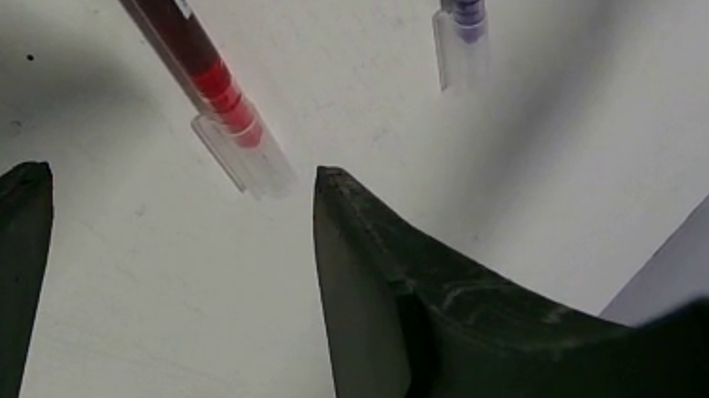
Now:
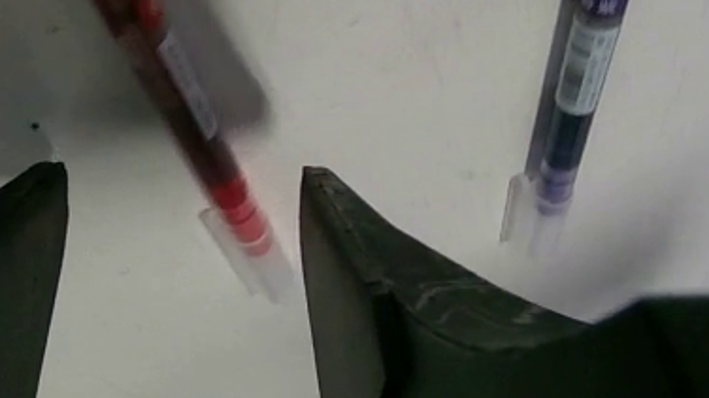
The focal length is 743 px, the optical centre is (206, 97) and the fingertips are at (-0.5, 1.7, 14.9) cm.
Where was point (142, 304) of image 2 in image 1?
[160, 244]
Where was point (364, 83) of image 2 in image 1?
out of view
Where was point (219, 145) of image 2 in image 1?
[196, 27]
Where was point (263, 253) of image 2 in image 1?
[254, 144]
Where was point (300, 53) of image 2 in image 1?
out of view
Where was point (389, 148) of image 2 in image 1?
[330, 7]
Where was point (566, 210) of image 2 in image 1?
[485, 29]
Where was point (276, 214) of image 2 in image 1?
[254, 104]
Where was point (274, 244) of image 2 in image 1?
[264, 133]
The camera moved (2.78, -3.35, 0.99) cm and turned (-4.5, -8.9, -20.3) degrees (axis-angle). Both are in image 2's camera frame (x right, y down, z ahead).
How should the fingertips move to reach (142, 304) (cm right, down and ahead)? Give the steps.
In image 1: (160, 244)
Lens distortion: small
With the camera's turn undone = (160, 244) rotated by (4.5, 8.9, 20.3) degrees = (236, 180)
Disparity in y = 180 - 304 = -124 px
Pixels from centre = 180 - 97 = 83 px
Depth = (focal length · move down - pixels from centre · move ahead) / disparity = (743 · (-3.35) - 83 · 0.99) / (-124) = (-2489.05 - 82.17) / (-124) = -2571.22 / (-124) = 20.7 cm
Right of the camera = (x - centre x) · depth / focal length = (142 - 206) · 20.7 / 743 = -1.8 cm
Down from the camera = (y - centre y) · depth / focal length = (304 - 97) · 20.7 / 743 = 5.8 cm
Offset = (right, down, depth) - fingertips = (-1.8, 5.8, 20.7) - (-0.5, 1.7, 14.9) = (-1.3, 4.1, 5.8) cm
Between the fingers? no
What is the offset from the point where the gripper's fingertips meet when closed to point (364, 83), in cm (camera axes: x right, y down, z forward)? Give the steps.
In image 1: out of view, so can't triangulate
Depth by eye ≈ 15.9 cm
Right of the camera = (x - centre x) · depth / focal length = (364 - 206) · 15.9 / 743 = 3.4 cm
Down from the camera = (y - centre y) · depth / focal length = (83 - 97) · 15.9 / 743 = -0.3 cm
Offset = (right, down, depth) - fingertips = (3.4, -0.3, 15.9) - (-0.5, 1.7, 14.9) = (3.9, -2.0, 1.0) cm
Between the fingers? no
